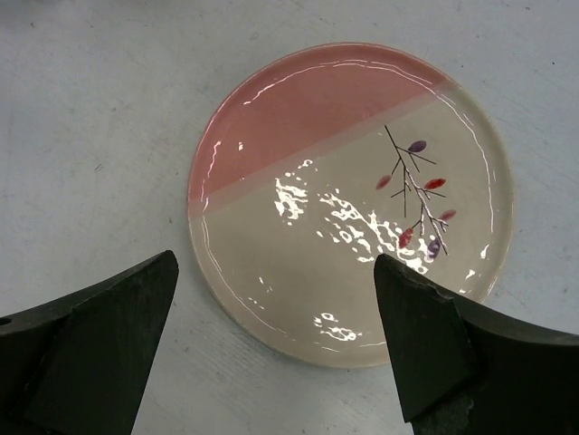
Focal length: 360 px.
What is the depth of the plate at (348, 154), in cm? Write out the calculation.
Actual size ≈ 21.1 cm
Edge pixels: (211, 288), (482, 113)
Apparent size = √((482 − 211)² + (288 − 113)²) = 323 px
Distance from the camera = focal length × actual size / apparent size = 360 × 21.1 / 323 = 23.5 cm
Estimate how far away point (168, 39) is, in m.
0.267
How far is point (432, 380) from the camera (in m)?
0.090
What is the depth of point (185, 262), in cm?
25.0
